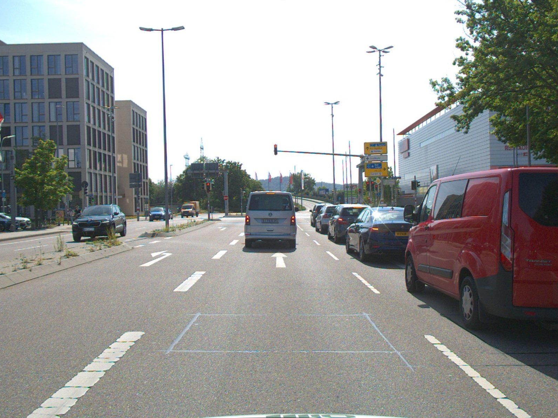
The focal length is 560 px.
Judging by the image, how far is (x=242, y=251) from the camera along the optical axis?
60.1ft

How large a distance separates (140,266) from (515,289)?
935cm

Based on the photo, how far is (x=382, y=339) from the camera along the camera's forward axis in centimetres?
648

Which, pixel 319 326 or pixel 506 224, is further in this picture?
pixel 319 326

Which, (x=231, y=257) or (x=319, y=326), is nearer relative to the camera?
(x=319, y=326)

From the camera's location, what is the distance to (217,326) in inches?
278

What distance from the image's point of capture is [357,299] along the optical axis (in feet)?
29.9

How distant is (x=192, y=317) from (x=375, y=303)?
291cm

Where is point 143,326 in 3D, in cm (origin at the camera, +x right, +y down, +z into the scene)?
(-167, 138, 692)

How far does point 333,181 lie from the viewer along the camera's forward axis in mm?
75318

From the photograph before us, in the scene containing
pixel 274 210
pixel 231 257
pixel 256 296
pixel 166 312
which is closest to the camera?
pixel 166 312

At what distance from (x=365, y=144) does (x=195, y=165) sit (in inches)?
1265

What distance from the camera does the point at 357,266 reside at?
13.9 m

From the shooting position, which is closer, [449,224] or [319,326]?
[319,326]

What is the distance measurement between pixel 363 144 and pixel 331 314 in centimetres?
4138

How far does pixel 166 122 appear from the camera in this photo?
29.5 metres

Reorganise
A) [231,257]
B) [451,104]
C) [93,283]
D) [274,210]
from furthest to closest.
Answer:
[451,104] > [274,210] > [231,257] > [93,283]

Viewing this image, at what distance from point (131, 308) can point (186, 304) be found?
82 centimetres

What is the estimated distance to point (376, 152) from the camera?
4812 cm

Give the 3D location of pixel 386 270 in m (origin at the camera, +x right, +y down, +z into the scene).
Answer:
(2.50, 1.36, 13.09)

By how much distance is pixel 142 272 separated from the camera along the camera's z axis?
12502mm

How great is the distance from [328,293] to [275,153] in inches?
1527

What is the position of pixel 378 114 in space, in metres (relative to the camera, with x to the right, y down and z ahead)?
(8.74, -7.93, 49.49)
